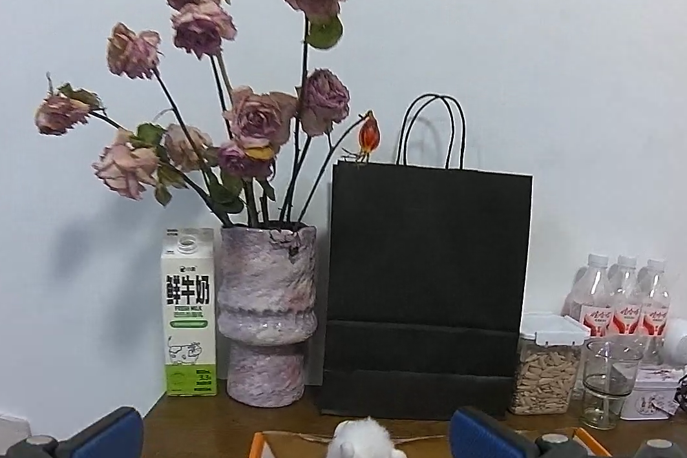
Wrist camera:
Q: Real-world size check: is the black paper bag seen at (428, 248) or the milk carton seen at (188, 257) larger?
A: black paper bag
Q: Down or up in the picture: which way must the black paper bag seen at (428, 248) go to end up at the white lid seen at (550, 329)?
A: down
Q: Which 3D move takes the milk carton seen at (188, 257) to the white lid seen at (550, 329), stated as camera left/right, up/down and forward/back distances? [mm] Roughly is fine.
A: right: 494, down: 98 and back: 31
